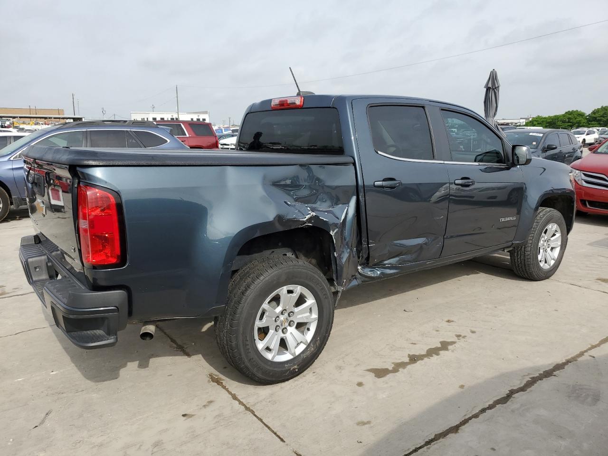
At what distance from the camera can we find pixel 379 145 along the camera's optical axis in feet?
11.5

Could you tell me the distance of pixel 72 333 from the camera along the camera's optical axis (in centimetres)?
246

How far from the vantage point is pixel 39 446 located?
2.44 meters

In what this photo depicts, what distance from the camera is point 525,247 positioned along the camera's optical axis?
480cm

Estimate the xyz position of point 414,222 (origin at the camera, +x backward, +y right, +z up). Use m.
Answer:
(-3.65, 0.88, 0.04)

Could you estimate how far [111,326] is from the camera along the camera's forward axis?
7.99 ft

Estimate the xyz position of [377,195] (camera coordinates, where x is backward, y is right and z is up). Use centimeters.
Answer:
(-338, 54, 23)

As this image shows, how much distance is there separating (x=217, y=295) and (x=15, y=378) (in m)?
1.60

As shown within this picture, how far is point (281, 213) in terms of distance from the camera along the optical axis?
285 centimetres

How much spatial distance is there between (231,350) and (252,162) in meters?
1.13

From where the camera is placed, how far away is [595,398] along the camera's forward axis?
2822 millimetres

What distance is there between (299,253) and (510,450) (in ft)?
5.75

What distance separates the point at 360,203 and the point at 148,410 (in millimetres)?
1919

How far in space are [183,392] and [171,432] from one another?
41 cm

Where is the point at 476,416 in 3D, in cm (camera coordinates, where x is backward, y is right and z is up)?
(-266, 100, -109)

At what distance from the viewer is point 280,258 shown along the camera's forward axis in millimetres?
2979

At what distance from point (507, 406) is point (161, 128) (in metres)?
8.02

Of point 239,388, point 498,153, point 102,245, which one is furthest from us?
point 498,153

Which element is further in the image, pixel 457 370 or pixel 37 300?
pixel 37 300

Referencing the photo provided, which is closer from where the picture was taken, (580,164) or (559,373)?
(559,373)

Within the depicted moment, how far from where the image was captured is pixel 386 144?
3568 millimetres

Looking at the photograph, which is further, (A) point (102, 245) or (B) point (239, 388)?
(B) point (239, 388)

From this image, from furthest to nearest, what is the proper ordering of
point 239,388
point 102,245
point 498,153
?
point 498,153, point 239,388, point 102,245
